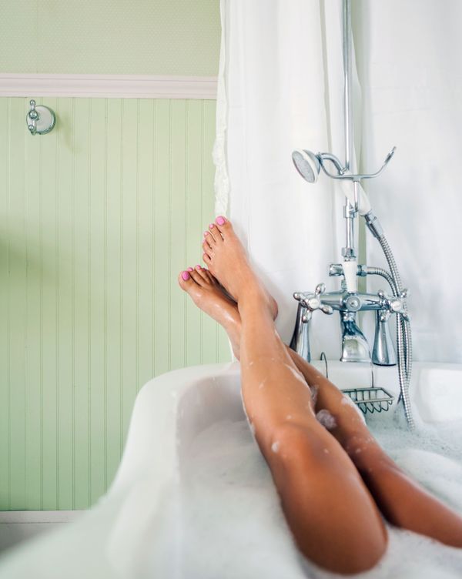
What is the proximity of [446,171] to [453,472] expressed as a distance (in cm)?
82

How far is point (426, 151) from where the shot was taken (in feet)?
3.81

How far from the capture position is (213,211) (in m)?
1.39

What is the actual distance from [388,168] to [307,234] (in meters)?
0.32

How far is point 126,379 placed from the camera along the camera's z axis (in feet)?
4.51

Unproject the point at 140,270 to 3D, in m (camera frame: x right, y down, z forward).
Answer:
(-0.31, -0.06, 1.38)

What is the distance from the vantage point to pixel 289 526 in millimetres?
501

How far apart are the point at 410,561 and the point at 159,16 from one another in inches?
63.1

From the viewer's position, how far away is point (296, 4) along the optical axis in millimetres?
1101

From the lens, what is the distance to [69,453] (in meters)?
1.35

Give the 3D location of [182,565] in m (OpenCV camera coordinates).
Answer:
(-0.05, 0.29, 0.43)

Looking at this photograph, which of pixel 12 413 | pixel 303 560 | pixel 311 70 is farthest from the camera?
pixel 12 413

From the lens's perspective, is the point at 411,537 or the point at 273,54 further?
the point at 273,54

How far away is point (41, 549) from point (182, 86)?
54.7 inches

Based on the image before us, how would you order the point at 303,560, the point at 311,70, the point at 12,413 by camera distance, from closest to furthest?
the point at 303,560 → the point at 311,70 → the point at 12,413

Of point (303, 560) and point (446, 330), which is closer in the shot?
point (303, 560)

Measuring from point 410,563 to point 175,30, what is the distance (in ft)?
5.10

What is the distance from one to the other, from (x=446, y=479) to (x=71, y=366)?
1126 mm

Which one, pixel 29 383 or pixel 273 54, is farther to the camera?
pixel 29 383

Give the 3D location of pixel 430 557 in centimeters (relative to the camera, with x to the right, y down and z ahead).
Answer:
(24, 32, 49)

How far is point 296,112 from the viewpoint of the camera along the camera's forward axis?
1113 mm

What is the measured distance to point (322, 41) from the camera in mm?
1137

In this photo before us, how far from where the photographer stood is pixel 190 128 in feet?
4.54
